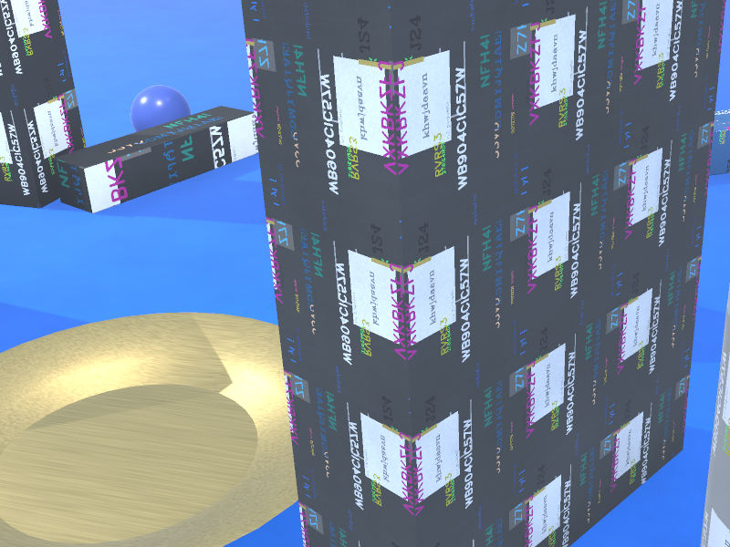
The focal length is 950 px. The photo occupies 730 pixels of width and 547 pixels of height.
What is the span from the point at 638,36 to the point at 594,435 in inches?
5.89

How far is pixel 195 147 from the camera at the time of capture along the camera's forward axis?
81.4 cm

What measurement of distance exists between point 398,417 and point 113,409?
241 mm

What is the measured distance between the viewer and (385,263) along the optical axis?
26.6 cm

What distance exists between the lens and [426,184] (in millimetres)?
258

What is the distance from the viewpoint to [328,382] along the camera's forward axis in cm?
30.8

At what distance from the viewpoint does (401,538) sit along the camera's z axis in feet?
1.007

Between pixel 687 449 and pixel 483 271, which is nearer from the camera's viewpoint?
pixel 483 271

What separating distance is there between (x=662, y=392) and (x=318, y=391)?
0.163 metres

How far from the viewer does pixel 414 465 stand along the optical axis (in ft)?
0.949

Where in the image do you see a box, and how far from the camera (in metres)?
[154, 158], 0.785 metres

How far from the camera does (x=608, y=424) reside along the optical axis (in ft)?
1.216

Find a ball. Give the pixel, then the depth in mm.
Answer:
[158, 107], 875 mm

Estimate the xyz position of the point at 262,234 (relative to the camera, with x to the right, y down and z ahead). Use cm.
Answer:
(-7.5, -2.8, 69.2)

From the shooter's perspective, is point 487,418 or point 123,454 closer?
point 487,418

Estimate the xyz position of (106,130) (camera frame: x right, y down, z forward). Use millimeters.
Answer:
(-264, -146, 972)

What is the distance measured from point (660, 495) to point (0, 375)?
1.080 ft

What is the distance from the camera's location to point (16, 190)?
77.4cm

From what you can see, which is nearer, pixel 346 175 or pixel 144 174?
pixel 346 175
